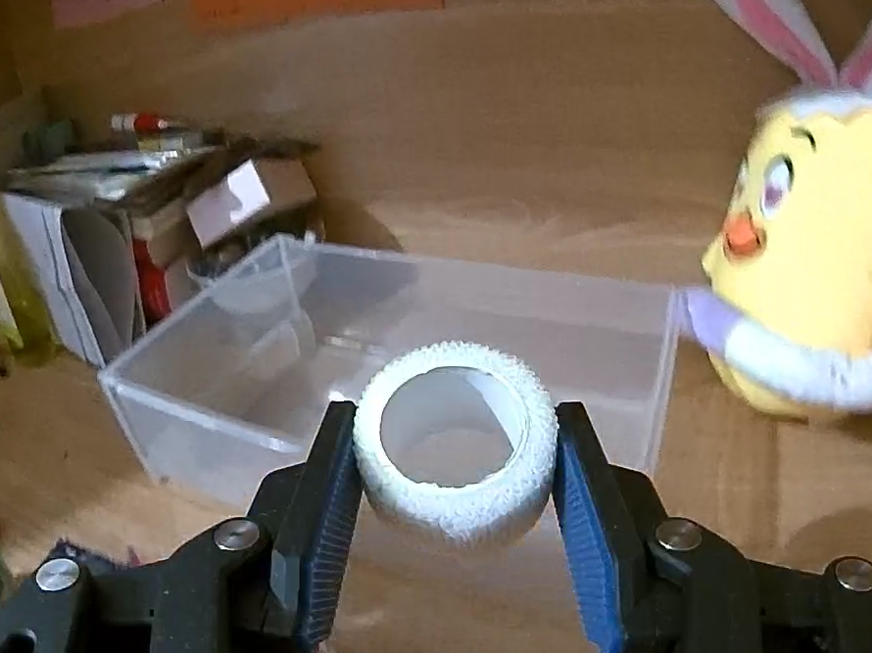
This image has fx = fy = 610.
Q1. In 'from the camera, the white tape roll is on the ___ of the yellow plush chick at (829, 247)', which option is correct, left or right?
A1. left

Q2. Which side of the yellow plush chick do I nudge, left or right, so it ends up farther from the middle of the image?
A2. left

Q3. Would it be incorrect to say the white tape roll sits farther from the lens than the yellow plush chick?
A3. yes

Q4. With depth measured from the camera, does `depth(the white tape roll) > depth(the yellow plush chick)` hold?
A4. no

